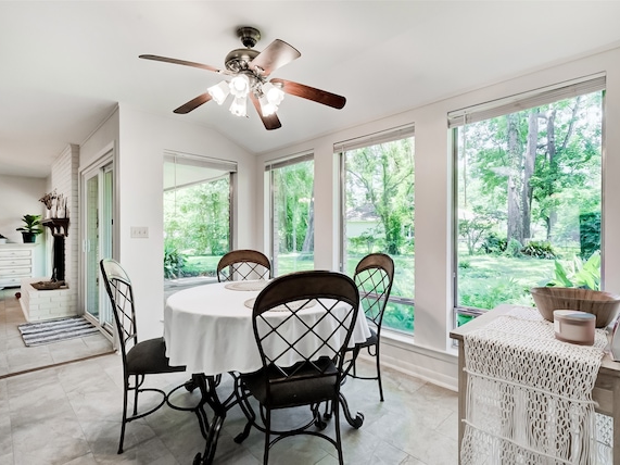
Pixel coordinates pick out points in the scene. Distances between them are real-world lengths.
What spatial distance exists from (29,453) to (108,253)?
102 inches

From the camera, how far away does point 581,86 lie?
1.85 m

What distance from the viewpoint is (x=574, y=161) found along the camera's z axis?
6.28 feet

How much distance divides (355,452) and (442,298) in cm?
127

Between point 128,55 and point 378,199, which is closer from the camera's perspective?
point 128,55

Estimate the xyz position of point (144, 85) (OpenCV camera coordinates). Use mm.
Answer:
(-1407, -1255, 2671)

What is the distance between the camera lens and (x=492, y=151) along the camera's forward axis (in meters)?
2.25

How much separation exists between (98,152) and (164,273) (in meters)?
1.65

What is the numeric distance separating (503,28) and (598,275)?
60.7 inches

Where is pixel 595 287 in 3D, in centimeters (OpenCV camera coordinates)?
(167, 32, 180)

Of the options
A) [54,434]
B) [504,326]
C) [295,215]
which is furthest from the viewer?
[295,215]

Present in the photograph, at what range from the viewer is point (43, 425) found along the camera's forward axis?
1934 mm

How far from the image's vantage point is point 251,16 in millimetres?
1797

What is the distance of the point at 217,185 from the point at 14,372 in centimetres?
255

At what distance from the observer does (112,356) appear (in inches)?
119

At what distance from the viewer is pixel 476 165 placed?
2324 mm

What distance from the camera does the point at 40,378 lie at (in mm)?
2561

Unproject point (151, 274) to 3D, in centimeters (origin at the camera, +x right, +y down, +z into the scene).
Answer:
(-160, 42, 316)

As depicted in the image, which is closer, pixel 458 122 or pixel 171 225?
pixel 458 122

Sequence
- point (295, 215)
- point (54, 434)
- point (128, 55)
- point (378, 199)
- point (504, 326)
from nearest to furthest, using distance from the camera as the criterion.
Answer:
point (504, 326) < point (54, 434) < point (128, 55) < point (378, 199) < point (295, 215)

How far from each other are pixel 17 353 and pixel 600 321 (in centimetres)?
451

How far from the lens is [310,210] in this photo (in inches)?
140
